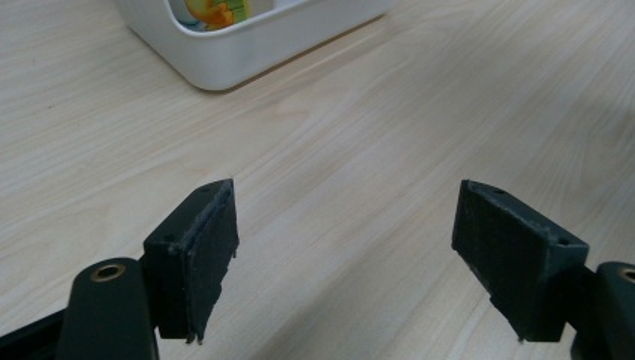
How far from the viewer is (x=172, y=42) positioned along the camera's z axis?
19.8cm

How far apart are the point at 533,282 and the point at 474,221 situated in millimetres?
23

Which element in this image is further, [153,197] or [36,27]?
[36,27]

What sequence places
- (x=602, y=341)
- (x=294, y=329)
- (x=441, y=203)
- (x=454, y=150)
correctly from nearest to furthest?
(x=602, y=341), (x=294, y=329), (x=441, y=203), (x=454, y=150)

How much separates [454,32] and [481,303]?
9.96 inches

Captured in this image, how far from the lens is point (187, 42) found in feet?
0.616

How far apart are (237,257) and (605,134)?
28.2 centimetres

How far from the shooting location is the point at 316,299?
15.7 centimetres

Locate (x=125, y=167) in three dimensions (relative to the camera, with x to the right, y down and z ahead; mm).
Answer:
(-112, -8, 188)

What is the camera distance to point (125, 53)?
244 mm

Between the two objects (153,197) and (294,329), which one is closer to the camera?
(294,329)

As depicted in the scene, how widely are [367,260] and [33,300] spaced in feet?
0.511

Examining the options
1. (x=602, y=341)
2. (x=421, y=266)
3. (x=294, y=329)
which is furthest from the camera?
(x=421, y=266)

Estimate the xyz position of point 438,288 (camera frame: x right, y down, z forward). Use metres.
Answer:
(0.062, 0.056, 0.166)

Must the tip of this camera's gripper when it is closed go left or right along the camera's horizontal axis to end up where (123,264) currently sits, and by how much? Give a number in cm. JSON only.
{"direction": "left", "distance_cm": 5.1}

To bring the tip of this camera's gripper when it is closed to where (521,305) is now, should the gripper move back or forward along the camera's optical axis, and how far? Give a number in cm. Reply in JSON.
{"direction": "back", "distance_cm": 3.9}

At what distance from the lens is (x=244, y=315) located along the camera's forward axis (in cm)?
15.0

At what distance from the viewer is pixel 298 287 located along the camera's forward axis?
0.160m

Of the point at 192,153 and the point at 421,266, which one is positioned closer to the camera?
the point at 421,266

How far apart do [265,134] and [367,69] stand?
0.106 meters

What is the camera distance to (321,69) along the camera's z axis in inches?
10.04

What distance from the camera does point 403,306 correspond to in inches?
6.26

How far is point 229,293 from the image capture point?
155mm

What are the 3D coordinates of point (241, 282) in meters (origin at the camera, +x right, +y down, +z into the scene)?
(-0.037, 0.050, 0.158)

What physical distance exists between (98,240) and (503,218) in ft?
0.583

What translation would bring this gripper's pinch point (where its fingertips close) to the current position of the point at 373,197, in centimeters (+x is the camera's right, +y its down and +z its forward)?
(2.4, 0.3, 8.0)

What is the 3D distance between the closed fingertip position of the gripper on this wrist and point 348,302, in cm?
6.8
